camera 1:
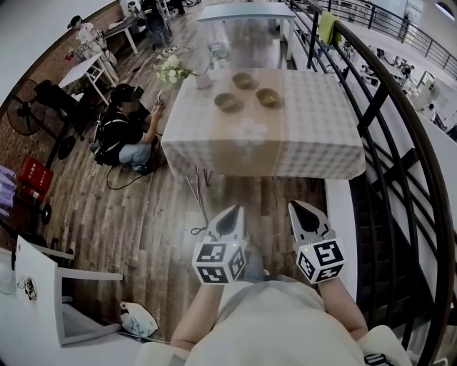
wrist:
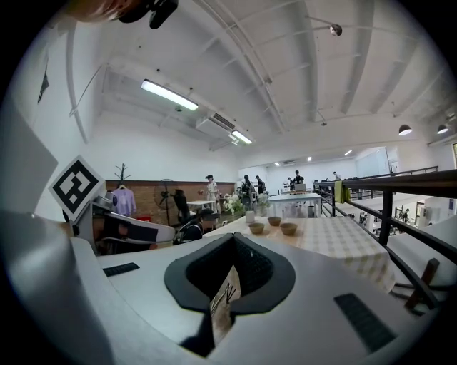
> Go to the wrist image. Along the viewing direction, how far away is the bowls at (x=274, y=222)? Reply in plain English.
Its depth is about 0.77m.
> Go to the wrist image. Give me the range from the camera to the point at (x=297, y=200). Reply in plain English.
Looks like 1.99m.
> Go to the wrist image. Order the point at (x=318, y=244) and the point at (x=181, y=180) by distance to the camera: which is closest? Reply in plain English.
It looks like the point at (x=318, y=244) is nearer.
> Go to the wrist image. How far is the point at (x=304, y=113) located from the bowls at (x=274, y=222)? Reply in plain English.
Just about 4.17m.
